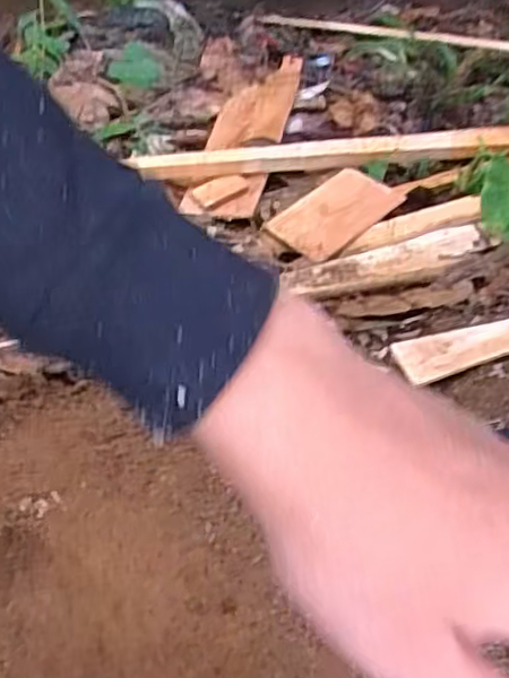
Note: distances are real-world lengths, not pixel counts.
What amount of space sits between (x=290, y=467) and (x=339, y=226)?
799 mm

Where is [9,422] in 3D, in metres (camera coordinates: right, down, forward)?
(-0.222, 0.075, 0.719)

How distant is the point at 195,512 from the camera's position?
588 millimetres

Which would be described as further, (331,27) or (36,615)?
(331,27)

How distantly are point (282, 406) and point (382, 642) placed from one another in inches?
2.76

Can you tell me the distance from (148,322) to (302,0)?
1.811m

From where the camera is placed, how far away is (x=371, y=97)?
1.240 m

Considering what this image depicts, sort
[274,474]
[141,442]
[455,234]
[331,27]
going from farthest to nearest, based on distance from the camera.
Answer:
[331,27] > [455,234] > [141,442] > [274,474]

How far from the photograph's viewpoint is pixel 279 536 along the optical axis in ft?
0.688

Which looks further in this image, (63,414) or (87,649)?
(63,414)

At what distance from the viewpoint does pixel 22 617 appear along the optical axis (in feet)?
1.802

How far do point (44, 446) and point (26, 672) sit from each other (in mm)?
186

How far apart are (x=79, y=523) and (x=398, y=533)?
0.425 metres

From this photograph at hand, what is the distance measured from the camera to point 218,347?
19.6 cm

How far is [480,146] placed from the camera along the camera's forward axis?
107.5 centimetres

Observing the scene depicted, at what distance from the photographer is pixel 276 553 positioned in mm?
212

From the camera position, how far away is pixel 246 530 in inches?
22.59

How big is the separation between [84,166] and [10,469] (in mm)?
494

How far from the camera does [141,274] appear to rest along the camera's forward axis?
193 millimetres

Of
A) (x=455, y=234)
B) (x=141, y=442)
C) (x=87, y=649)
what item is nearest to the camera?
(x=87, y=649)

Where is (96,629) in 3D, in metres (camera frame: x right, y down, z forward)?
(-0.106, 0.196, 0.543)

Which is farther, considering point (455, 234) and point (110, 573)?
point (455, 234)

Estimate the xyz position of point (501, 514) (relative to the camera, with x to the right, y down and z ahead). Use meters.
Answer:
(0.068, 0.048, 0.216)
